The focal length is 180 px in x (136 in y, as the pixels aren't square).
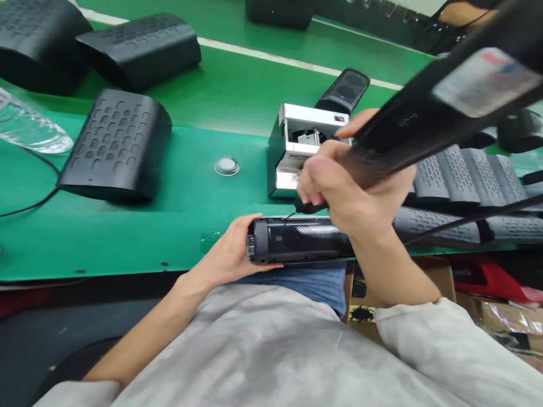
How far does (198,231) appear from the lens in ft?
1.104

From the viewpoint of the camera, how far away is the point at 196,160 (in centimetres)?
38.5

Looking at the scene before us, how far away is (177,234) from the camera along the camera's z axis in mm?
329

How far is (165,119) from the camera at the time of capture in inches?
13.62

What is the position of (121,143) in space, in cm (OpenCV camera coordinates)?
(-21.5, -11.5, 26.9)

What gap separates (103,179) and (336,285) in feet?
1.894

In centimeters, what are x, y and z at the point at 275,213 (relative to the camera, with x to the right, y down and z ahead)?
(0.9, 2.6, 36.9)

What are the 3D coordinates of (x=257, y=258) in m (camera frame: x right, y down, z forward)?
(-0.018, 0.104, 0.256)

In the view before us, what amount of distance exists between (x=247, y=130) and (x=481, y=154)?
2.101ft

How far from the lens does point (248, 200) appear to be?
37.3 cm

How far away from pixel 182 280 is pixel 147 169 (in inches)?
9.81

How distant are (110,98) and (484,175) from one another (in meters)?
0.814

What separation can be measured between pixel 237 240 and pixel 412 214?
339 mm

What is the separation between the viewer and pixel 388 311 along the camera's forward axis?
0.846ft

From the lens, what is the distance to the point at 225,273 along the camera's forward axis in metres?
0.273

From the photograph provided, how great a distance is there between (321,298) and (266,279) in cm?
15.8

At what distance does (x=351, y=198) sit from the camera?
117mm

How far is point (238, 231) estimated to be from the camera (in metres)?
0.282
